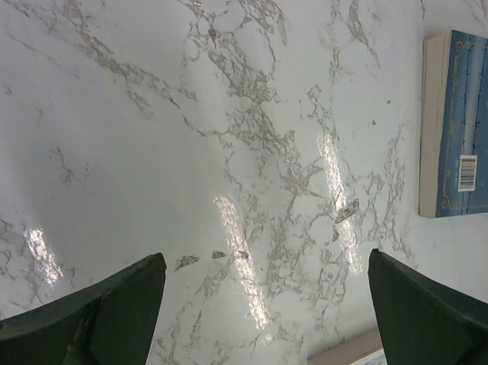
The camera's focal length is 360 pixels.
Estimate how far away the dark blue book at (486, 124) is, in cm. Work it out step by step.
Physical size ~ 14.5 cm
Opposite edges: (486, 39), (486, 211)
Apparent size = 211 - 39 = 172 px
Depth = focal length * physical size / apparent size = 360 * 14.5 / 172 = 30.3 cm
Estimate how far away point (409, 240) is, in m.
0.305
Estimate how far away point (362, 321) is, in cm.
29.0
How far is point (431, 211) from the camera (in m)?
0.294
